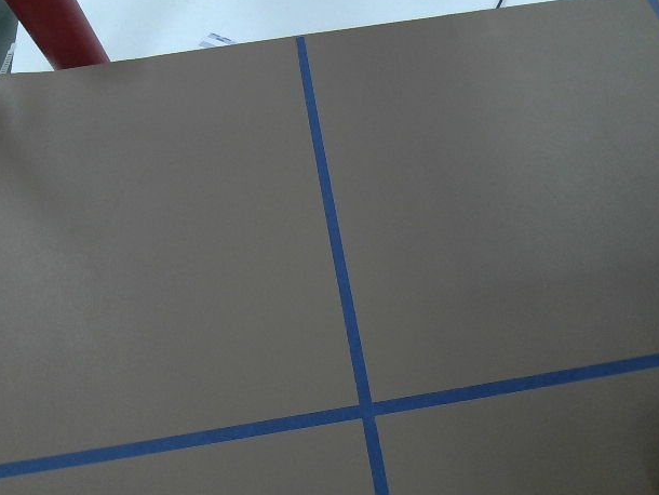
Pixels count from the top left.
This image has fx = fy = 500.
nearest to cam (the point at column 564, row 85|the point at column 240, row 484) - The point at column 240, row 484
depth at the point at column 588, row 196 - 18in
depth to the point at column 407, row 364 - 16in
